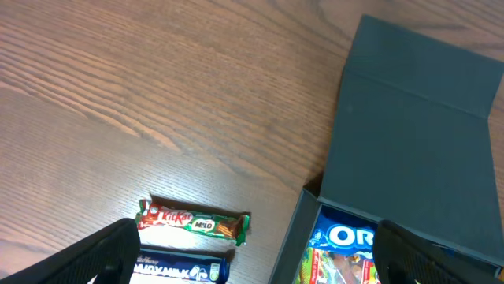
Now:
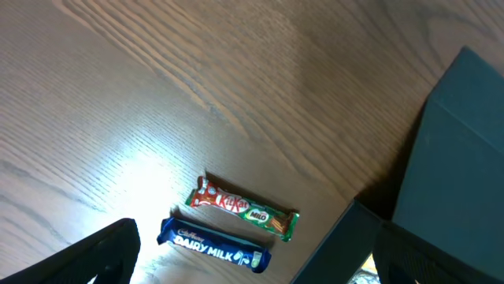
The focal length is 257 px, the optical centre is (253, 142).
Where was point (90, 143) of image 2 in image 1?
[42, 193]
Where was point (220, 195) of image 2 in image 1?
[162, 212]
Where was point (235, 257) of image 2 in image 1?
[191, 273]
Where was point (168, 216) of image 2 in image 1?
hidden
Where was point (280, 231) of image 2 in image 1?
[230, 236]
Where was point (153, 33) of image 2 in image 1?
[78, 83]
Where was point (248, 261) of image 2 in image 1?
[206, 275]
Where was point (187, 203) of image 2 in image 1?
hidden
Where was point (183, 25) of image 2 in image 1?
[101, 69]
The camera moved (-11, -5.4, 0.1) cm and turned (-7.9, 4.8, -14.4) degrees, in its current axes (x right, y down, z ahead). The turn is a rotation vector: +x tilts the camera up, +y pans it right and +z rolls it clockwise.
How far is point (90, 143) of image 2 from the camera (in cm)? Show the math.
Same point in image 1: (42, 193)
Lens distortion: small
Corrected for the turn = (42, 193) rotated by (7.9, -4.8, 14.4) degrees = (2, 99)
Disparity in x = 2 - 90 = -88 px
Pixels from centre = 2 - 253 = -251 px
Depth = (focal length * move right - pixels from centre * move ahead) / disparity = (257 * (-11) - (-251) * 0.1) / (-88) = (-2827 - (-25.1)) / (-88) = -2801.9 / (-88) = 31.8 cm
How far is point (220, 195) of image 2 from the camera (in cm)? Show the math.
Same point in image 1: (162, 212)
Lens distortion: small
Corrected for the turn = (162, 212) rotated by (7.9, -4.8, 14.4) degrees = (129, 150)
Disparity in x = 129 - 220 = -91 px
Pixels from centre = 129 - 253 = -124 px
Depth = (focal length * move right - pixels from centre * move ahead) / disparity = (257 * (-11) - (-124) * 0.1) / (-91) = (-2827 - (-12.4)) / (-91) = -2814.6 / (-91) = 30.9 cm
